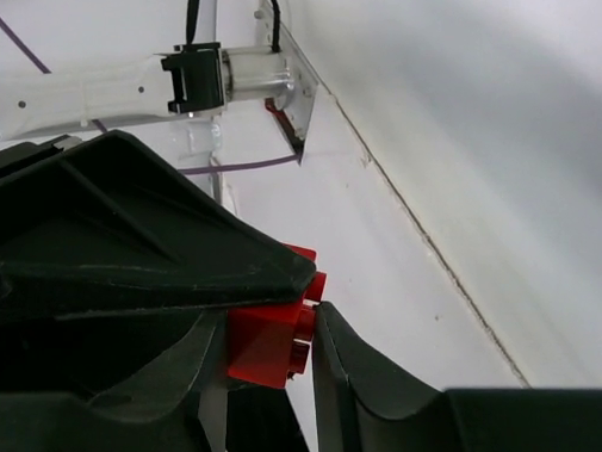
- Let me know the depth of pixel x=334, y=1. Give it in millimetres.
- Roughly 481 millimetres.
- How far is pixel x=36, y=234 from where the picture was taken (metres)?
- I'd estimate 0.129 metres.
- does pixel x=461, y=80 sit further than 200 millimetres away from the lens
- yes
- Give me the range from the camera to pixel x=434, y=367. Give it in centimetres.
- 43.2 centimetres or so.
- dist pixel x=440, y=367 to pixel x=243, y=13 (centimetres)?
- Somewhere around 58.3 centimetres.
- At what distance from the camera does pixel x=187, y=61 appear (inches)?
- Estimated at 21.0 inches.
